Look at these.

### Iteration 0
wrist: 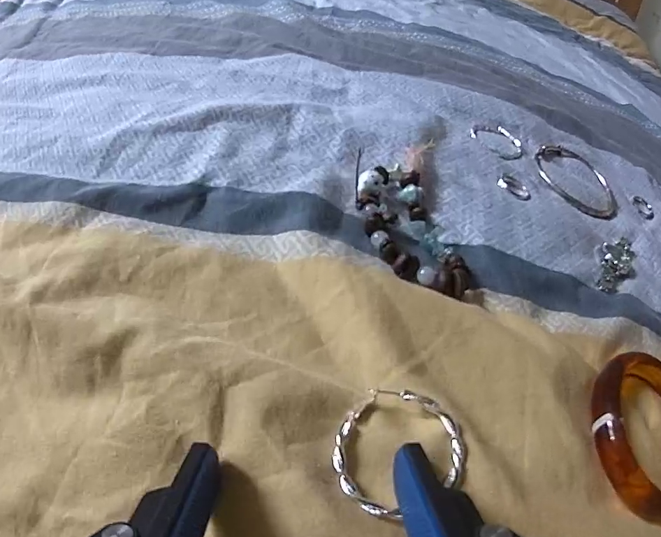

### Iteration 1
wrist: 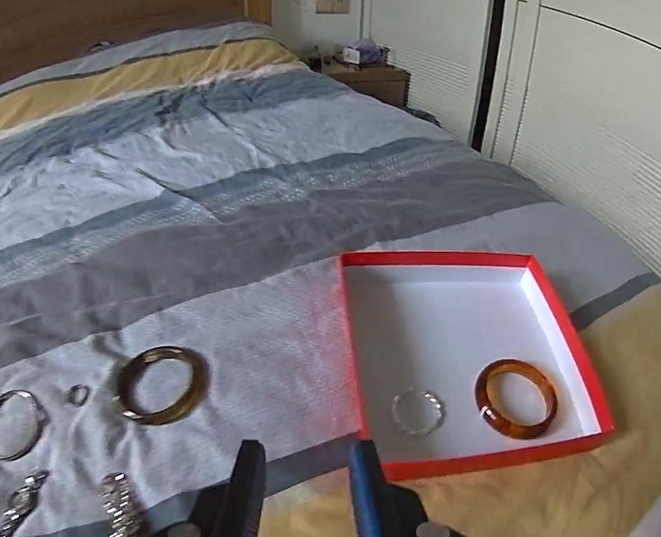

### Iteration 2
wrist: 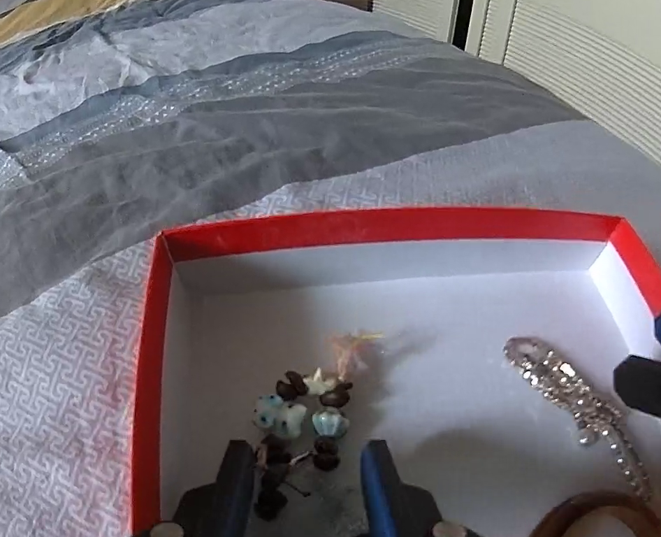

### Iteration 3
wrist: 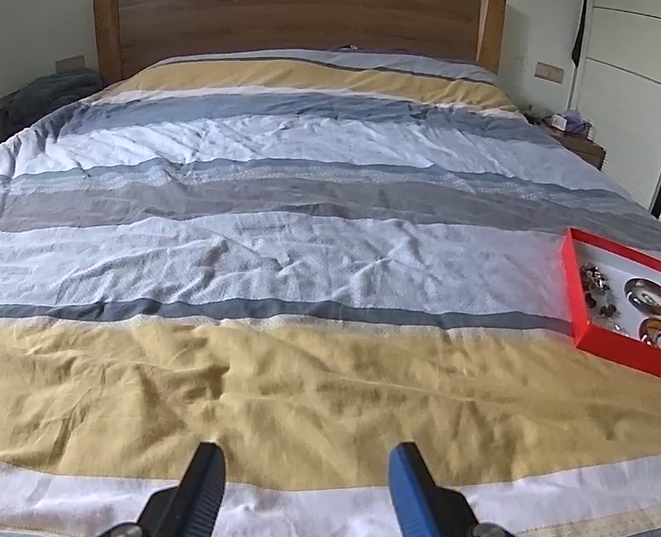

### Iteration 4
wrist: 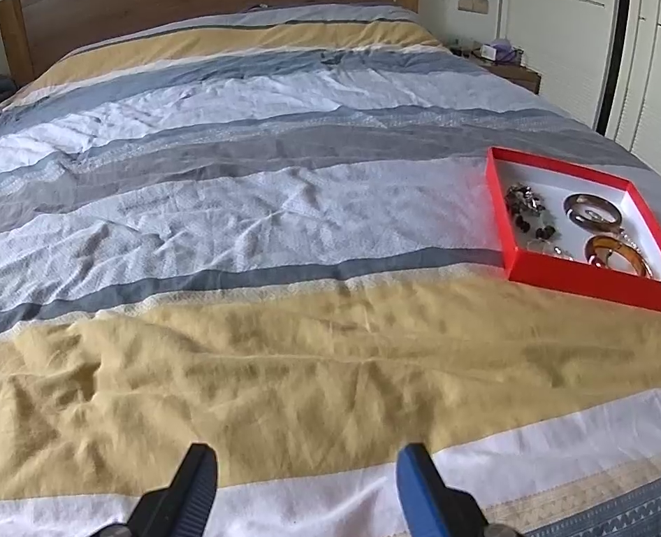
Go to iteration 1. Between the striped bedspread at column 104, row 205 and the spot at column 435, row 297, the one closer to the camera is the spot at column 435, row 297.
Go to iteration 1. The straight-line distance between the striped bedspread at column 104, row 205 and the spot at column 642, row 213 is 1297 mm.
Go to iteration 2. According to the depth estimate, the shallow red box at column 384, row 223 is 158 mm from the camera.
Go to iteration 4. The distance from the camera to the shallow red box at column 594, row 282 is 340 mm.
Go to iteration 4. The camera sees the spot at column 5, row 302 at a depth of 333 mm.
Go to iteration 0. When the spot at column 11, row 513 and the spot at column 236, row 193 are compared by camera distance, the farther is the spot at column 236, row 193.
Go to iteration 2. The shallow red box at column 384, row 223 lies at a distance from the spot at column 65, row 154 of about 243 mm.
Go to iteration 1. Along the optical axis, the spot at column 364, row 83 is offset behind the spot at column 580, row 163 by 512 mm.
